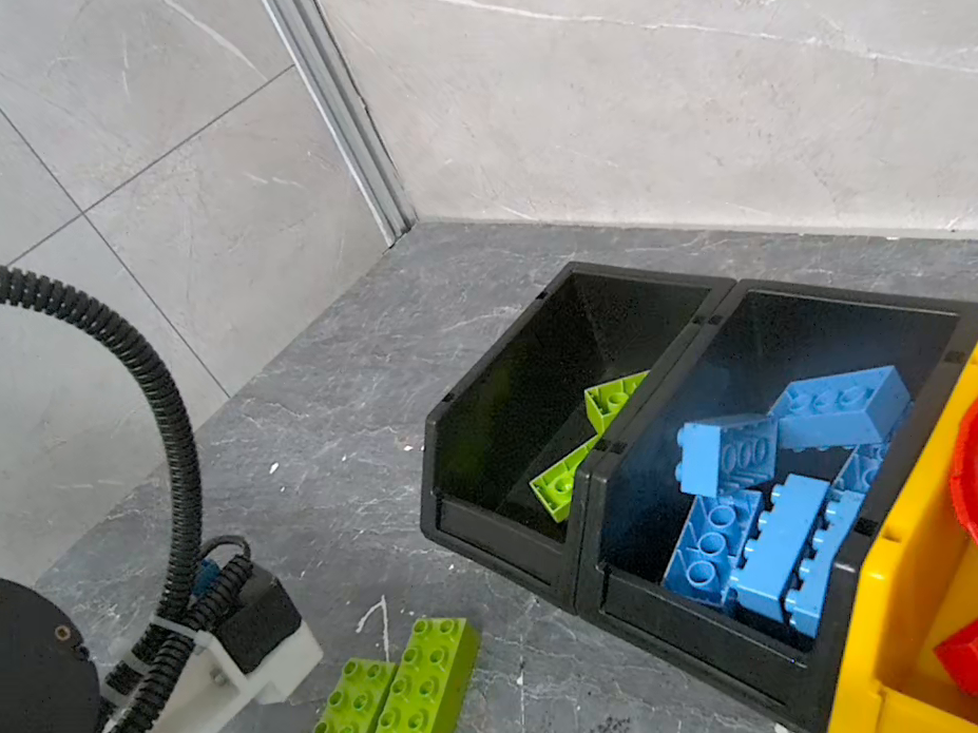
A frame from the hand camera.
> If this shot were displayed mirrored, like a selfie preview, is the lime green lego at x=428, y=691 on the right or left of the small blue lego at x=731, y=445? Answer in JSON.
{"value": "right"}
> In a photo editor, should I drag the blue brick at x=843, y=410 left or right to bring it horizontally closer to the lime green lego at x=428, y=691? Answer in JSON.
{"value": "left"}
